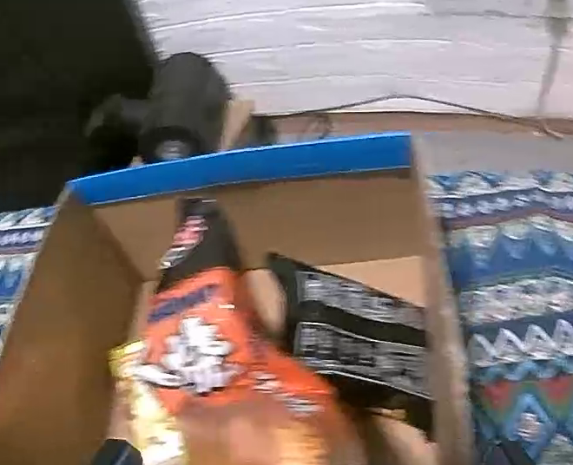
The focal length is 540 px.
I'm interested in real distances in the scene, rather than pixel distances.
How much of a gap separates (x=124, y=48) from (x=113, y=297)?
649 millimetres

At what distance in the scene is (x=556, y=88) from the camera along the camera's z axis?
2.832ft

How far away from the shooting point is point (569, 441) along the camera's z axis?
246mm

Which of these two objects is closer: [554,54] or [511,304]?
[511,304]

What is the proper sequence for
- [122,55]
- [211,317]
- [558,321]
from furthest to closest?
[122,55], [558,321], [211,317]

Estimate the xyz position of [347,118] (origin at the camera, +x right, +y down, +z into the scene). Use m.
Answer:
(0.118, -0.226, 1.029)

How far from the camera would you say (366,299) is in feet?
0.98

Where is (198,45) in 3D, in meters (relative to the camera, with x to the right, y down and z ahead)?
(-0.166, -0.355, 0.953)

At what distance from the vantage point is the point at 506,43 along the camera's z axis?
0.82 meters

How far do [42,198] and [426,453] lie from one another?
0.65 m

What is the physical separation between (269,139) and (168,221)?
0.73 metres

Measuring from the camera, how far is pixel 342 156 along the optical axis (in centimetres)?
30.1

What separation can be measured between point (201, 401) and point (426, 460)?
0.472ft

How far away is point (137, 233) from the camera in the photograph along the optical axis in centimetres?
36.6

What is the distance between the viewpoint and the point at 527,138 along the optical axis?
0.93 metres

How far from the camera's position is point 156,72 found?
0.95 metres

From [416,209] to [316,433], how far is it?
0.606 ft

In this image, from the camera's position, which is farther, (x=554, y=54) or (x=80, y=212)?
(x=554, y=54)

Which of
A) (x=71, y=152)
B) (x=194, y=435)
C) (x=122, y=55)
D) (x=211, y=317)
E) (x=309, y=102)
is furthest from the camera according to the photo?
(x=309, y=102)

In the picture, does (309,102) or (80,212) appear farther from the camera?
(309,102)

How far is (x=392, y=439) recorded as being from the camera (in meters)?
0.28

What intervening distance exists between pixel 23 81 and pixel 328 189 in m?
0.55

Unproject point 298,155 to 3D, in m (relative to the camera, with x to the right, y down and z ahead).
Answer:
(0.006, -0.044, 0.303)
